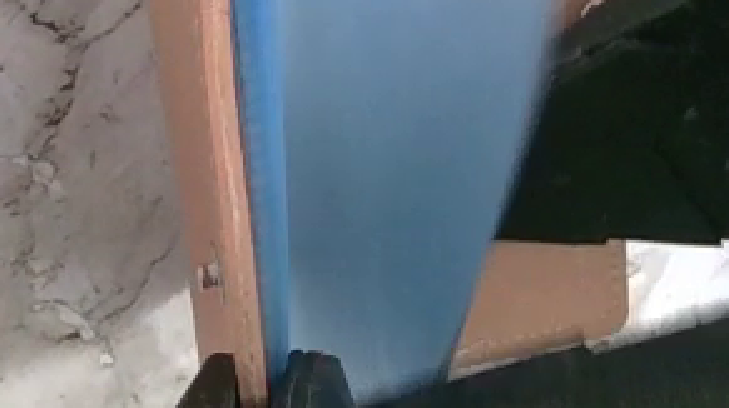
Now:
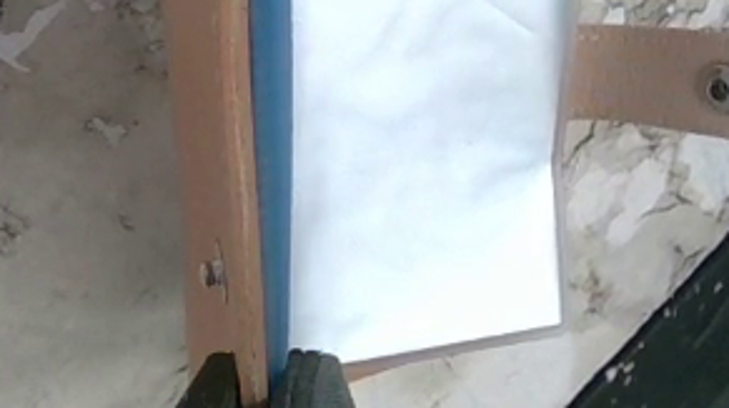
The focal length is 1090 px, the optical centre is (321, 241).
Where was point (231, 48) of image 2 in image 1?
moved
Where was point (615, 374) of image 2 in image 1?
out of view
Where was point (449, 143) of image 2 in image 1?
out of view
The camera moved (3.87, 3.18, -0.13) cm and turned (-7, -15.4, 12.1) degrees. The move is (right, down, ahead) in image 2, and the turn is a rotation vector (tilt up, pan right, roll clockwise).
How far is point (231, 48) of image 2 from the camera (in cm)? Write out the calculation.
Same point in image 1: it moved, so can't triangulate
Depth ≈ 12.3 cm
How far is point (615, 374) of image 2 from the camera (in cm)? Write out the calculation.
Same point in image 1: out of view, so can't triangulate
Depth ≈ 31.8 cm
